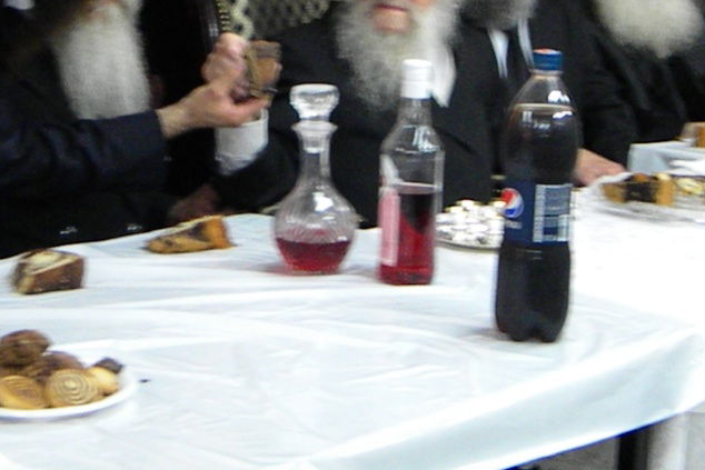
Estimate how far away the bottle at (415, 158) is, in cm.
235.9
